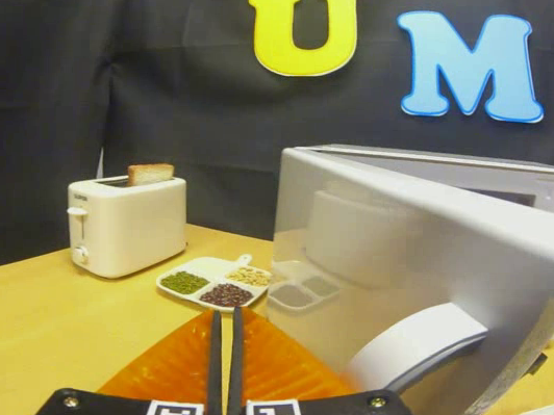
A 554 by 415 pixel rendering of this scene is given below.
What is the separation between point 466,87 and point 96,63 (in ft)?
3.25

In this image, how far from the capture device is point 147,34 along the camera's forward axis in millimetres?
840

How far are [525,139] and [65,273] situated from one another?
95.4 centimetres

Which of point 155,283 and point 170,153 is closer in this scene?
point 155,283

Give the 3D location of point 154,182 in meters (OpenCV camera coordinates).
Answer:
(-0.208, -0.047, 0.553)

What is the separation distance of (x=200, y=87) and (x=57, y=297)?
0.69 meters

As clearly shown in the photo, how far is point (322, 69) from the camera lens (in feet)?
2.46

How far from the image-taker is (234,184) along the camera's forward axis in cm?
84.9

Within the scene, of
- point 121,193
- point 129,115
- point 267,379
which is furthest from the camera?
point 129,115

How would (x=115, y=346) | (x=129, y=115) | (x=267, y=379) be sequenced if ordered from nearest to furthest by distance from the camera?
(x=267, y=379) < (x=115, y=346) < (x=129, y=115)

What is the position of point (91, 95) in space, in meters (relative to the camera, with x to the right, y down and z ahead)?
(-0.534, -0.369, 0.831)

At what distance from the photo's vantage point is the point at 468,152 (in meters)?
0.66

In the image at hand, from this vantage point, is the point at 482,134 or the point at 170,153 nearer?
the point at 482,134

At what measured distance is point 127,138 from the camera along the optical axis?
0.90 m

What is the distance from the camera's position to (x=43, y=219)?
772mm

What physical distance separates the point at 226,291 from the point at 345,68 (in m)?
0.62

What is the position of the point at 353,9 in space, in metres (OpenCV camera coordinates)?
(0.209, -0.551, 0.698)

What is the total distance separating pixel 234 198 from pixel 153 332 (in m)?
0.53

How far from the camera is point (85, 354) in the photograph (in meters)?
0.30

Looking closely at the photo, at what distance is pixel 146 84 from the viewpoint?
0.87 metres

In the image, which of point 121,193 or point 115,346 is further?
point 121,193

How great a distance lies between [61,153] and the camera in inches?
31.08

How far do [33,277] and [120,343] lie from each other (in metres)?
0.25
